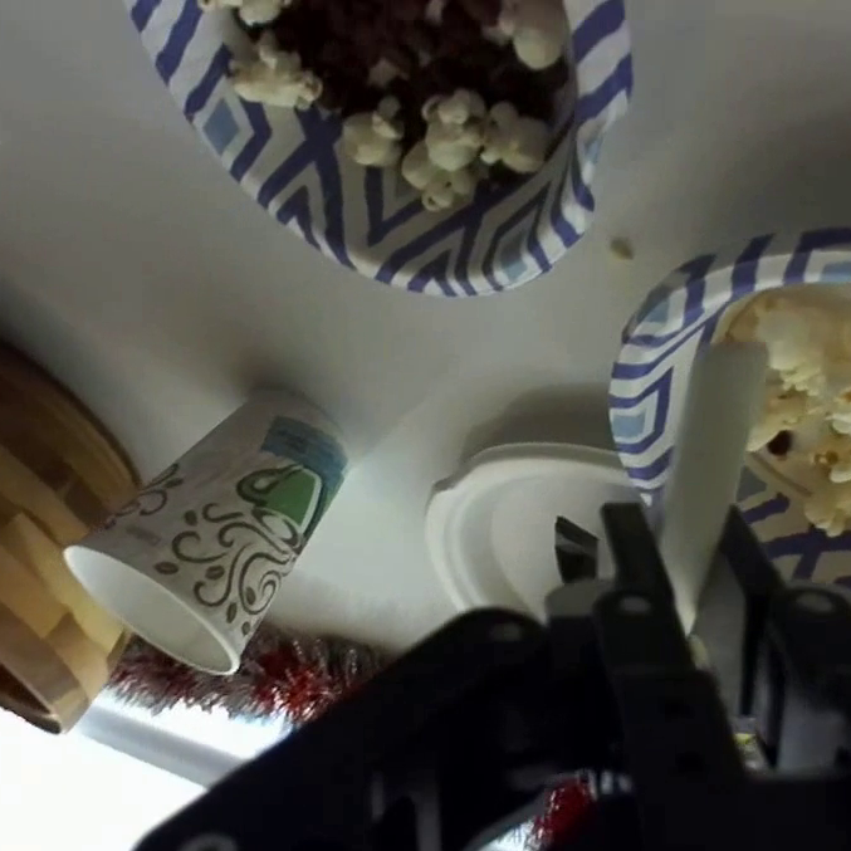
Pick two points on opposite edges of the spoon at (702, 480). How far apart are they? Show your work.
Actual size ≈ 1.1 cm
Opposite edges: (671, 471), (737, 491)
Apparent size = √((737 - 671)² + (491 - 471)²) = 69 px
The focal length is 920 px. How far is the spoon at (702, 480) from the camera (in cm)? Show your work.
Distance = focal length × actual size / apparent size = 920 × 1.1 / 69 = 14.7 cm
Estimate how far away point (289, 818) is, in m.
0.089
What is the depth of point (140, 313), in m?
0.471
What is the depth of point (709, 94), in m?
0.239
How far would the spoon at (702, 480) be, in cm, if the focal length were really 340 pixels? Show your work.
Distance = focal length × actual size / apparent size = 340 × 1.1 / 69 = 5.4 cm
